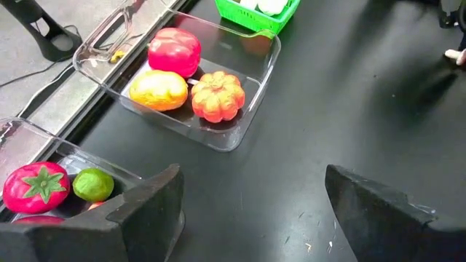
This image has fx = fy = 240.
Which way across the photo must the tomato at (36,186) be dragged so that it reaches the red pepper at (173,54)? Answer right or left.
Right
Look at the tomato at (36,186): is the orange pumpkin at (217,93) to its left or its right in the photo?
Right
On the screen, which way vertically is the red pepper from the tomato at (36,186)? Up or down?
Up
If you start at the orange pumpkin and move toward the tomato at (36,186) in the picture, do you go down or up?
Down
